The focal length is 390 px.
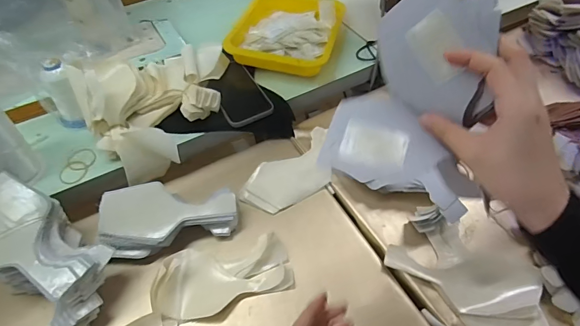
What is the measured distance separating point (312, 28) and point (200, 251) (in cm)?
49.3

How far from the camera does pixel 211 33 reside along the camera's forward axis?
3.070 ft

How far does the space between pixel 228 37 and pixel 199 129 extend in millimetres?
187

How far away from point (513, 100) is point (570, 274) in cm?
16.0

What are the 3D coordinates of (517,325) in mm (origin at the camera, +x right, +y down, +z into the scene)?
(260, 186, 448)

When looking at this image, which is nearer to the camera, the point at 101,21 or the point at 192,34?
the point at 101,21

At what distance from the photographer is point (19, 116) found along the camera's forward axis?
0.647 m

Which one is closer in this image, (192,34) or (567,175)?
(567,175)

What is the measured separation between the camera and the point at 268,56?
2.289 ft

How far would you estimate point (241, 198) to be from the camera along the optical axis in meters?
0.584

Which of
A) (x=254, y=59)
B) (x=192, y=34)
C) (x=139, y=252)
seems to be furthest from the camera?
(x=192, y=34)

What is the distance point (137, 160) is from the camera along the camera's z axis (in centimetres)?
58.4

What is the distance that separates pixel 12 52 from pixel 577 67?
3.061 ft

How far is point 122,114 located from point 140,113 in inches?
1.37

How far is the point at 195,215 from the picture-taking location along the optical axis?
1.763 ft

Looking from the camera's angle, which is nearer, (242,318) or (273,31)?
(242,318)

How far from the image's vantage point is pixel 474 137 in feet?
1.000

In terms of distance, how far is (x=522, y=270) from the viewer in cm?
47.5

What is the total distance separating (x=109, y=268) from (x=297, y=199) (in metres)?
0.271

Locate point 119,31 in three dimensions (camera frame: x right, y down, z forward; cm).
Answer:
(-33.6, -26.0, 76.3)

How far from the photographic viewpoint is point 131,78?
2.116 feet

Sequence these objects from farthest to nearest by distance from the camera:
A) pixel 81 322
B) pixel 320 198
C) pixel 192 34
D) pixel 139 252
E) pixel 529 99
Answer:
pixel 192 34 → pixel 320 198 → pixel 139 252 → pixel 81 322 → pixel 529 99

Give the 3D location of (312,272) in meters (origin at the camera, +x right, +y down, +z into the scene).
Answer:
(0.030, 0.145, 0.524)
